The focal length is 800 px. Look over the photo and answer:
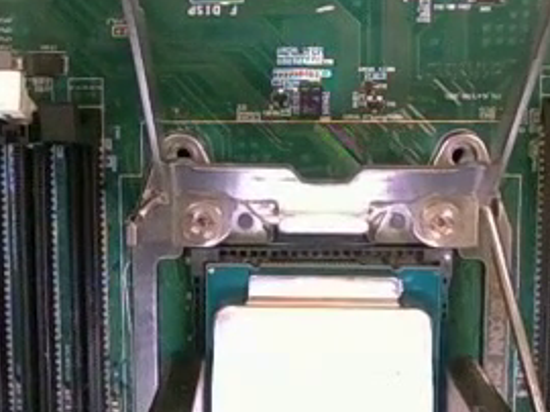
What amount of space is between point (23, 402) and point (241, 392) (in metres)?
0.047

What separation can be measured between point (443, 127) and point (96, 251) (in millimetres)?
74

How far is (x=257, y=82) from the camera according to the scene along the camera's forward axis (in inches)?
6.32

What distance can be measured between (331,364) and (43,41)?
8.6 centimetres

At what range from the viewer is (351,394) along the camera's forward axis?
0.521 feet

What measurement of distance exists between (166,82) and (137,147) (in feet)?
0.048

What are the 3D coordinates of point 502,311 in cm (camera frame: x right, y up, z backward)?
(4.6, -2.1, -16.3)

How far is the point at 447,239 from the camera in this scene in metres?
0.157

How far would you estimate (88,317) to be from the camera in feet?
0.541

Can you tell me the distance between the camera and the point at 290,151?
16.2 centimetres

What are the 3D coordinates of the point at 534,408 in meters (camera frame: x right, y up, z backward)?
(0.053, -0.041, -0.165)

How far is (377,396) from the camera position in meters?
0.159

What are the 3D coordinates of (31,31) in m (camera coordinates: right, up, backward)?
(-0.049, 0.035, -0.160)

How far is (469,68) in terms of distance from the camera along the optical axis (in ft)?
0.523

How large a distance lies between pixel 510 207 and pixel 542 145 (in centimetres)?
1.4

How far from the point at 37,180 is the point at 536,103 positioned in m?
0.101

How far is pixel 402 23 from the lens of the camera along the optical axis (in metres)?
0.158

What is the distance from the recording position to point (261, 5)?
6.23 inches
